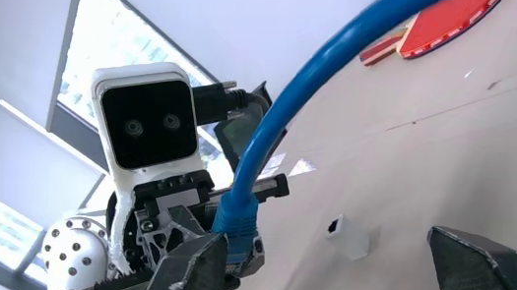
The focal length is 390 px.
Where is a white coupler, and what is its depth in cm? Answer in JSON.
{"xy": [348, 236], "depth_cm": 29.5}
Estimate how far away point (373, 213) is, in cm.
33.0
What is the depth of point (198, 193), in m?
0.199
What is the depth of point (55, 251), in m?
0.281
